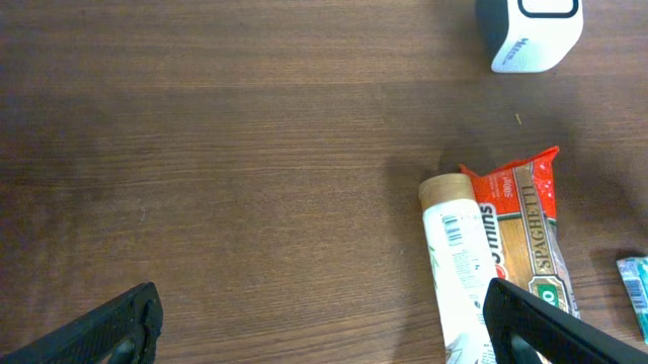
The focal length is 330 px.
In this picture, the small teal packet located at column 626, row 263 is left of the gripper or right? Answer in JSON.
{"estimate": "right"}
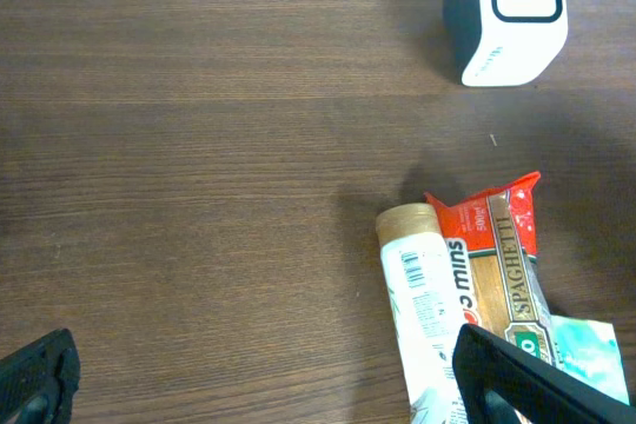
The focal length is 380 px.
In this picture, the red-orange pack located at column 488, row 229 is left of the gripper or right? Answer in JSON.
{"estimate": "right"}
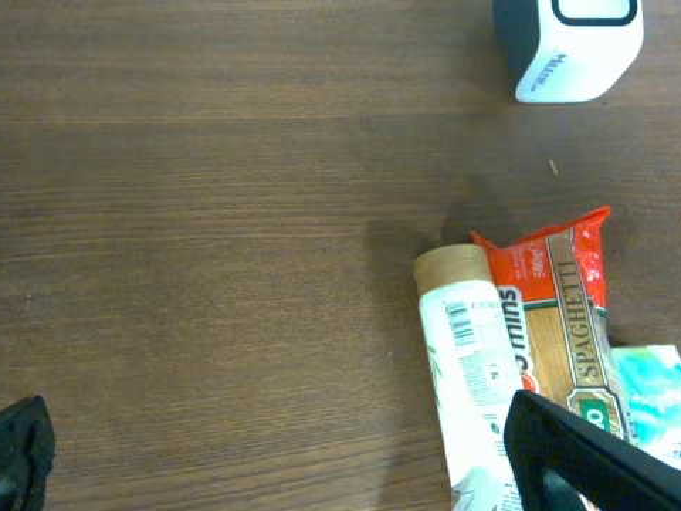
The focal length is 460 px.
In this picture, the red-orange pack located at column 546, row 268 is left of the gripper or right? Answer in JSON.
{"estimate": "right"}
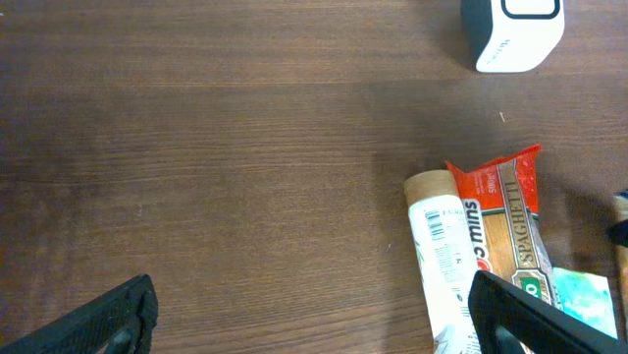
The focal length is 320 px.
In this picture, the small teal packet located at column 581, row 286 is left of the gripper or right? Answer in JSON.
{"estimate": "right"}
